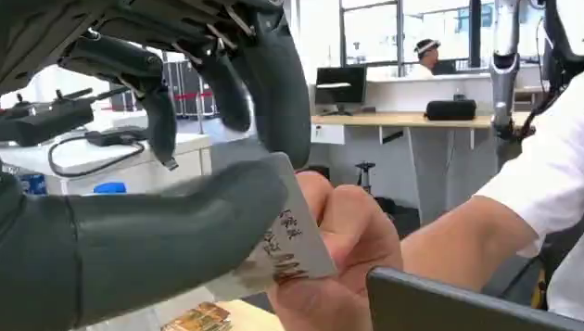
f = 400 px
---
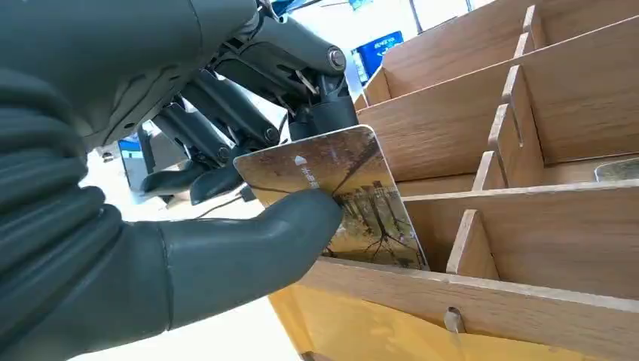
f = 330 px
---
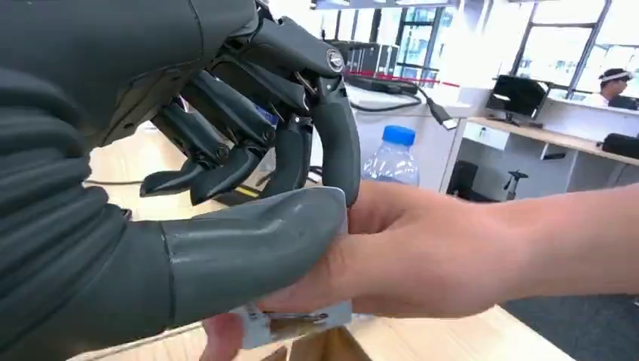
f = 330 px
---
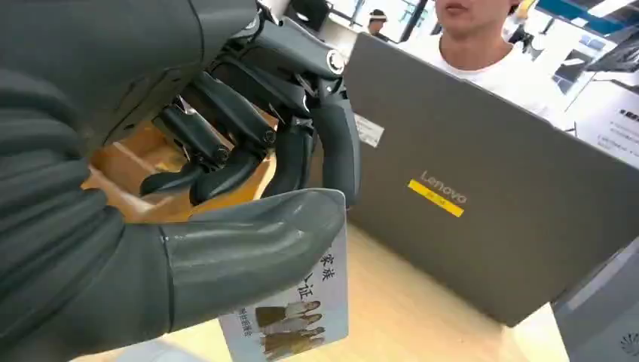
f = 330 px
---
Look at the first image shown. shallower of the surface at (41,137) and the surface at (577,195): The surface at (577,195).
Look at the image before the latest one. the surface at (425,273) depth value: 0.114m.
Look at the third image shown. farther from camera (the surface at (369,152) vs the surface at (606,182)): The surface at (606,182).
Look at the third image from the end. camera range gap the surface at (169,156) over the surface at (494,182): 1.022m.
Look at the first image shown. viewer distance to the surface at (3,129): 0.527m.
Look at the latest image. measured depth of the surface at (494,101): 0.317m.
